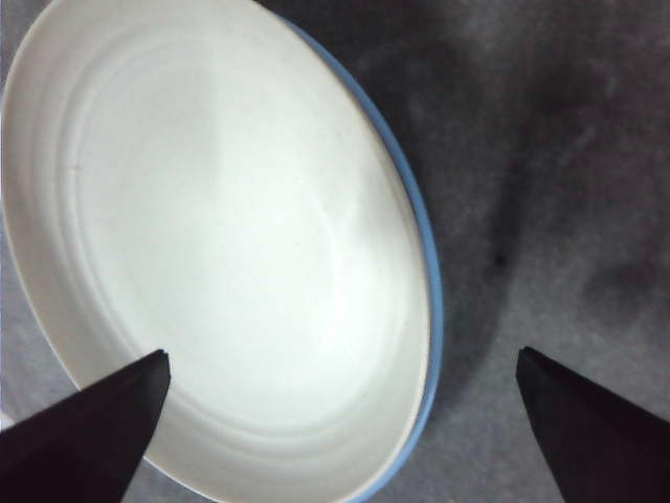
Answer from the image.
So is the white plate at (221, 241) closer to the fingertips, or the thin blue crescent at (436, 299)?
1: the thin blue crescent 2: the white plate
1

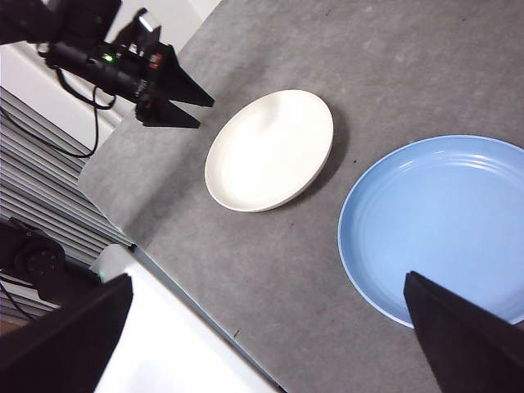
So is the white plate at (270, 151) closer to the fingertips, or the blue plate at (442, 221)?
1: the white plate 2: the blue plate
2

